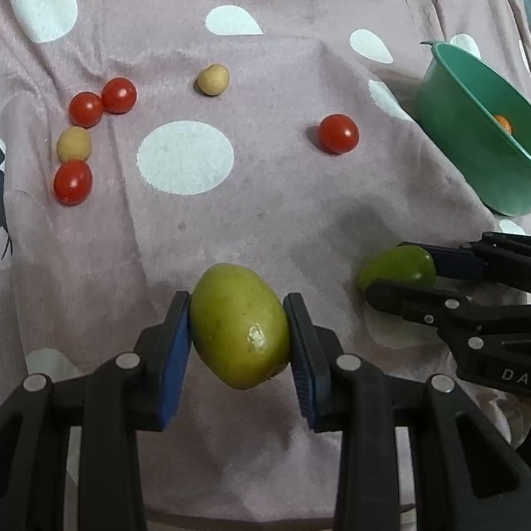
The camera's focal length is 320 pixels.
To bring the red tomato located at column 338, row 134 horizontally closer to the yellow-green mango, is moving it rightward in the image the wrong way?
yes
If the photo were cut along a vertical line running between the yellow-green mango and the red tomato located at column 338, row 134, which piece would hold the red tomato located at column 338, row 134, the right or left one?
right
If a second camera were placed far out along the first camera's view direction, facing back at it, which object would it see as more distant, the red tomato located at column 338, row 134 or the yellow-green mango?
the yellow-green mango
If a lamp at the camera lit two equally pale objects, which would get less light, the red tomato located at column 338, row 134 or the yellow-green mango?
the red tomato
